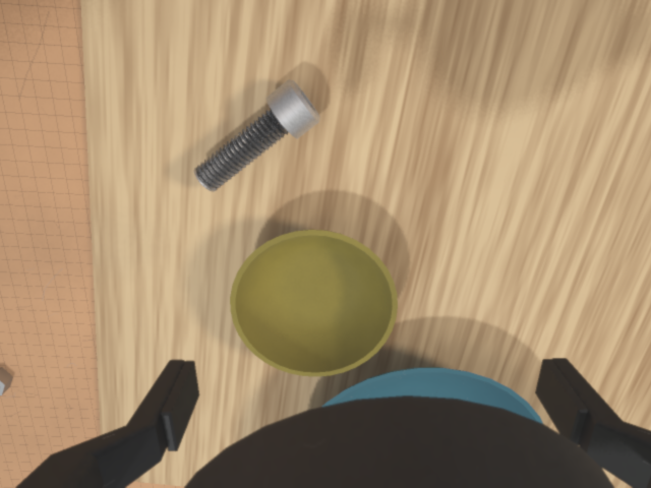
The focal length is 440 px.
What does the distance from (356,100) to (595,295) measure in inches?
7.51

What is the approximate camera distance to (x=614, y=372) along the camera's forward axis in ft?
0.959

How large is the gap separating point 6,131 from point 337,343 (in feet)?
0.706

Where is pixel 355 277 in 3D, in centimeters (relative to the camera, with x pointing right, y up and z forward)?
(1.8, -2.0, 26.3)

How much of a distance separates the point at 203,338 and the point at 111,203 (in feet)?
0.322

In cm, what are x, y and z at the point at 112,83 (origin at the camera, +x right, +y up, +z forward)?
(-10.8, 8.1, 22.9)

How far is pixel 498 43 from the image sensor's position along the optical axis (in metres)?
0.219

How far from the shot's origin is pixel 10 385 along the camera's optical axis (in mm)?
304

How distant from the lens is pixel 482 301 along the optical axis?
0.897ft

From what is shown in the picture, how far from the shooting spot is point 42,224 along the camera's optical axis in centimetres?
26.1

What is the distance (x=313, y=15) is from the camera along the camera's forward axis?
0.216m

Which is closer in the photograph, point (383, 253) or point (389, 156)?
point (389, 156)

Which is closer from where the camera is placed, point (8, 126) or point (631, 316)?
point (8, 126)

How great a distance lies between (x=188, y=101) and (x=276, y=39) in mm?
55

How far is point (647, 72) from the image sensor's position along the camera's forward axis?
22.3 cm

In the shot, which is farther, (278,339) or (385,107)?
(278,339)

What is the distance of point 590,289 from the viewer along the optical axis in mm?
269
